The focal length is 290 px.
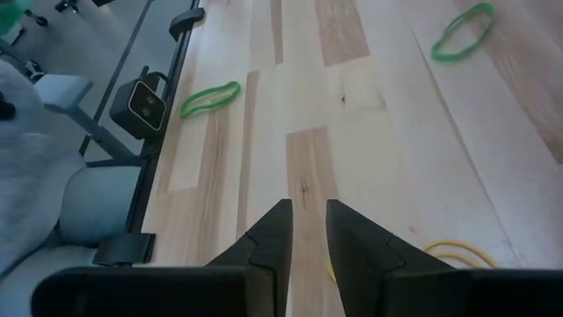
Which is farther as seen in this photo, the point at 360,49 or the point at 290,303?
the point at 360,49

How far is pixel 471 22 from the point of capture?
0.859ft

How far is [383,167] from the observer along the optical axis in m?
0.222

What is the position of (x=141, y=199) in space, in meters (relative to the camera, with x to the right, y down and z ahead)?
(-0.140, 0.038, 0.281)

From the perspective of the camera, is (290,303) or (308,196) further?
(308,196)

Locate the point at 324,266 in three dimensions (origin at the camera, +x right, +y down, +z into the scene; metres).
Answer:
(0.029, 0.074, 0.200)

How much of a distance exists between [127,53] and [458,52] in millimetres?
2682

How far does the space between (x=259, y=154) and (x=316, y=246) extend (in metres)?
0.099

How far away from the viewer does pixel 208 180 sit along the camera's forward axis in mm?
267

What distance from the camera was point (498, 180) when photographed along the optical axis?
7.50 inches

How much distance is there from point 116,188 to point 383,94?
0.564 metres

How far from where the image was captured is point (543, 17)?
0.790 feet

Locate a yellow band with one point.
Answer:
(453, 255)

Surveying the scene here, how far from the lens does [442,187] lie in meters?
0.200

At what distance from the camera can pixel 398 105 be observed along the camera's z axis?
0.244 metres

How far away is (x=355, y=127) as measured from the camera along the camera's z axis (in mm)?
247

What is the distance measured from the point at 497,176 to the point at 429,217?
5.3 cm

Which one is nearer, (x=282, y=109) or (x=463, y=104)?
(x=463, y=104)
